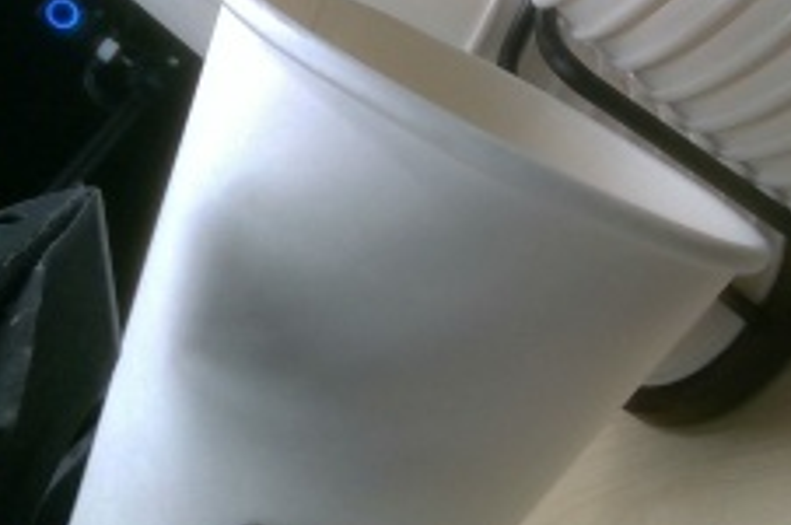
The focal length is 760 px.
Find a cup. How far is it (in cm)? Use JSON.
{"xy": [372, 330], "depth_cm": 8.5}
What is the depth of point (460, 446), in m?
0.092
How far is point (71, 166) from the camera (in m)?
1.401
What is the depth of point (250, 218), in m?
0.089
